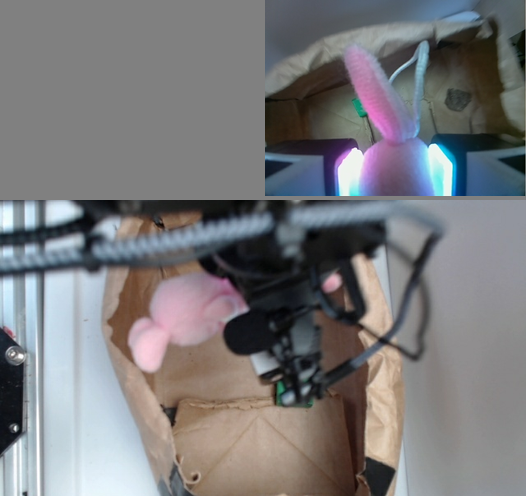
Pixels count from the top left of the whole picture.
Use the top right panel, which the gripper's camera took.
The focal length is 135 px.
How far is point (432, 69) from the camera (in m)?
0.211
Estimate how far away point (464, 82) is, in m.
0.198
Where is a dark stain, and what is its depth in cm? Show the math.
Pixel: (457, 99)
Edge pixels: (446, 97), (468, 103)
Size in pixels = sqrt((468 - 446)^2 + (103 - 97)^2) = 23 px
True size ≈ 3.4 cm
Distance = focal length * true size / size in pixels = 135 * 3.4 / 23 = 20.0 cm
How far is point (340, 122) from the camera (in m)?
0.213
